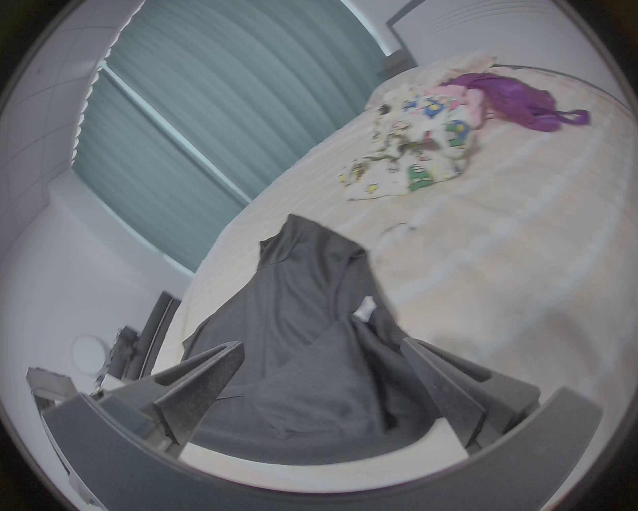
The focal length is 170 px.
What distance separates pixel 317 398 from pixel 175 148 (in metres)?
2.005

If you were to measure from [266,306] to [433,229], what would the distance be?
268 mm

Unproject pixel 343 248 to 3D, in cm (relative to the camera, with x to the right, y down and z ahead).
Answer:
(3.4, -0.9, 23.9)

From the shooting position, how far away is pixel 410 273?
168mm

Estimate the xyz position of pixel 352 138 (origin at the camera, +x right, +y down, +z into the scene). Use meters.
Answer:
(0.135, -0.464, 0.611)

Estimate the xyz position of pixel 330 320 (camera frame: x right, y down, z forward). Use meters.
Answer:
(0.014, 0.073, 0.191)

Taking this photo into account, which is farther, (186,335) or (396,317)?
(186,335)

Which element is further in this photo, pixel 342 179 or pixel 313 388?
pixel 342 179

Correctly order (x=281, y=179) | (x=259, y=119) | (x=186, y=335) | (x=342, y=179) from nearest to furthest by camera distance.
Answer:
(x=342, y=179), (x=186, y=335), (x=281, y=179), (x=259, y=119)

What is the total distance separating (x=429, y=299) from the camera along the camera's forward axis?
0.140 meters

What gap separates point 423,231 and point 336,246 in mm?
118

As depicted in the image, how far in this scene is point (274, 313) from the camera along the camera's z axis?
0.835 feet

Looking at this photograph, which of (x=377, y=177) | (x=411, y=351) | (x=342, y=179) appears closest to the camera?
(x=411, y=351)

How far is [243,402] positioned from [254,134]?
166.2 cm

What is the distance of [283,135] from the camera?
1.267 metres

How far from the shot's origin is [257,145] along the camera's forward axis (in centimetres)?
129.8

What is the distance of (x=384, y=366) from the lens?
4.89 inches

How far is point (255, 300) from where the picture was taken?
0.319 m

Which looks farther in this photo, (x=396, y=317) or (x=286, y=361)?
(x=286, y=361)

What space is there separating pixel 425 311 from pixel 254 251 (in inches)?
18.59

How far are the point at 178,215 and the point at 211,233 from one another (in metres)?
0.438

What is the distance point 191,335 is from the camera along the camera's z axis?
0.430 metres

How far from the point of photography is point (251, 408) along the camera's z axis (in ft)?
0.554
